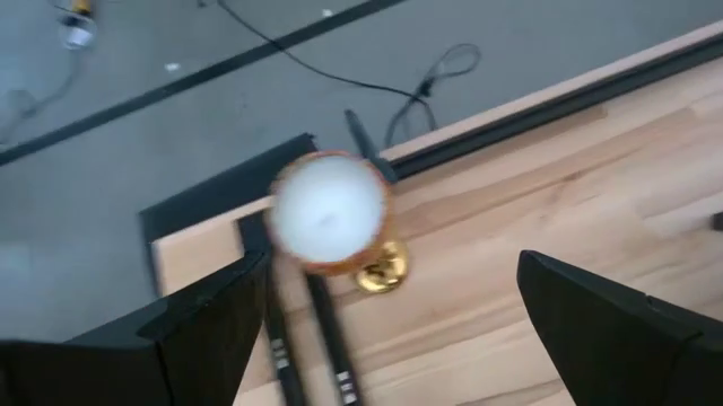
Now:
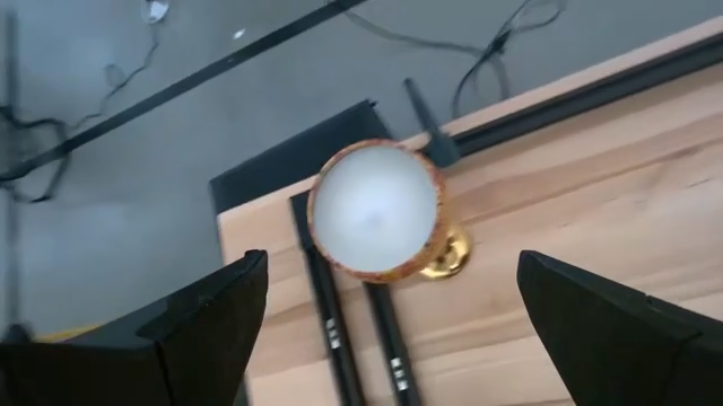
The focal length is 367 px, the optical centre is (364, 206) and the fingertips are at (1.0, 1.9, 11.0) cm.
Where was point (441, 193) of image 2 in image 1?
[387, 195]
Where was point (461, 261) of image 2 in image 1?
[399, 276]
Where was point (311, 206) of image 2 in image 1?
[274, 209]
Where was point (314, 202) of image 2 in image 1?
[277, 205]
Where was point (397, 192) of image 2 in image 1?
[349, 195]
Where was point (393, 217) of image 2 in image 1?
[346, 216]
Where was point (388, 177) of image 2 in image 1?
[342, 183]
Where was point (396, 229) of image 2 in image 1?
[347, 227]
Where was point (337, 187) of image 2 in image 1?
[296, 193]
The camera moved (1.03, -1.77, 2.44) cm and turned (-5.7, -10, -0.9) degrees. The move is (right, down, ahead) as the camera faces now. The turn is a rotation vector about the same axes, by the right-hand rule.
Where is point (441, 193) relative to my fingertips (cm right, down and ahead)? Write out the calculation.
In image 1: (387, 195)
Lens distortion: small
With the camera's turn undone = (387, 195) rotated by (5.7, 10, 0.9) degrees = (454, 158)
Disparity in y = 158 − 193 = -35 px
Pixels from centre = 158 − 206 = -48 px
Depth = (focal length × move down − pixels from centre × move ahead) / disparity = (367 × (-1.77) − (-48) × 2.44) / (-35) = (-649.59 − (-117.12)) / (-35) = -532.47 / (-35) = 15.2 cm
Right of the camera = (x − centre x) × depth / focal length = (441 − 364) × 15.2 / 367 = 3.2 cm
Down from the camera = (y − centre y) × depth / focal length = (193 − 206) × 15.2 / 367 = -0.5 cm
Offset = (right, down, depth) − fingertips = (3.2, -0.5, 15.2) − (1.0, 1.9, 11.0) = (2.2, -2.4, 4.2) cm
Between the fingers? no
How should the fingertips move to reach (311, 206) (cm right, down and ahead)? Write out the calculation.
In image 1: (274, 209)
Lens distortion: small
With the camera's turn undone = (274, 209) rotated by (5.7, 10, 0.9) degrees = (340, 172)
Disparity in y = 172 − 206 = -34 px
Pixels from centre = 172 − 206 = -34 px
Depth = (focal length × move down − pixels from centre × move ahead) / disparity = (367 × (-1.77) − (-34) × 2.44) / (-34) = (-649.59 − (-82.96)) / (-34) = -566.63 / (-34) = 16.7 cm
Right of the camera = (x − centre x) × depth / focal length = (311 − 364) × 16.7 / 367 = -2.4 cm
Down from the camera = (y − centre y) × depth / focal length = (206 − 206) × 16.7 / 367 = 0.0 cm
Offset = (right, down, depth) − fingertips = (-2.4, 0.0, 16.7) − (1.0, 1.9, 11.0) = (-3.4, -1.9, 5.7) cm
Between the fingers? no
